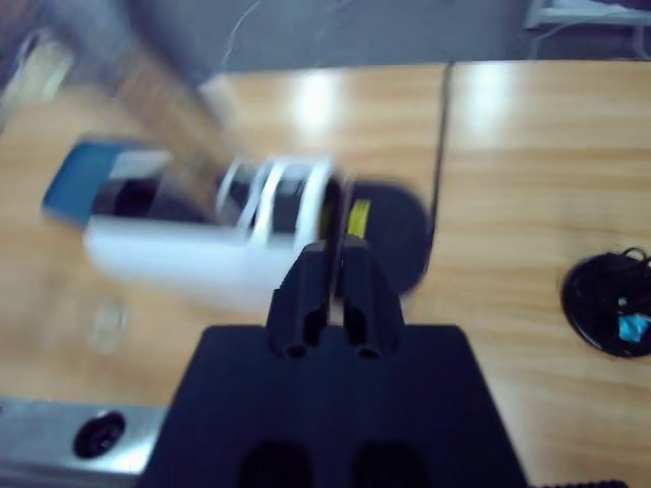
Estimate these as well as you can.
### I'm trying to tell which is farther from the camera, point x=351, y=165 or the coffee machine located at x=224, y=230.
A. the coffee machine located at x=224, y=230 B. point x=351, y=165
B.

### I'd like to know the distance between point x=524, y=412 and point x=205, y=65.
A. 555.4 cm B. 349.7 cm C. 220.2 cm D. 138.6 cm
C.

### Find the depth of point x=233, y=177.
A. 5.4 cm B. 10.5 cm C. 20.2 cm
C.

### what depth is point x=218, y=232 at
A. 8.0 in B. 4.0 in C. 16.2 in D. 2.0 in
A.

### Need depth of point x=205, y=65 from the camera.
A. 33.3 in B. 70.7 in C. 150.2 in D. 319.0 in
B.

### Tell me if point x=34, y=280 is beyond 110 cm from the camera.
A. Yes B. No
B.

